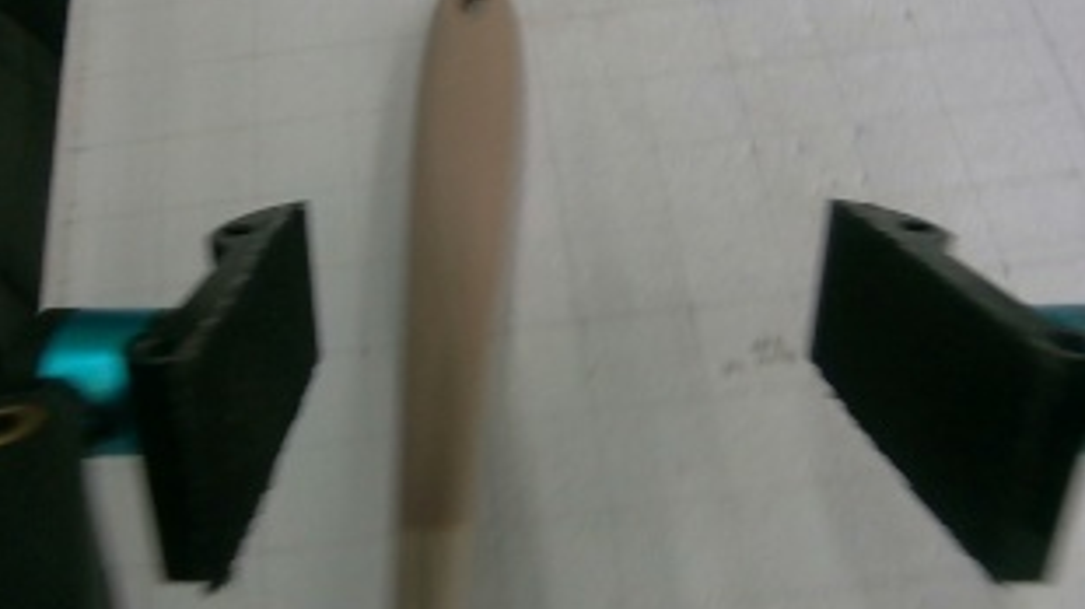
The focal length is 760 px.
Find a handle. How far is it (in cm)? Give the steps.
Location: (467, 113)
Endpoints: (406, 304), (496, 309)
Span in pixels = √((496 − 406)² + (309 − 304)²) = 90 px
True span ≈ 2.0 cm
Distance = focal length × true span / span in pixels = 760 × 2.0 / 90 = 16.9 cm
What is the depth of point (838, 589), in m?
0.144
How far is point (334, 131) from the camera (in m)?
0.186
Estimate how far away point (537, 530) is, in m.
0.151
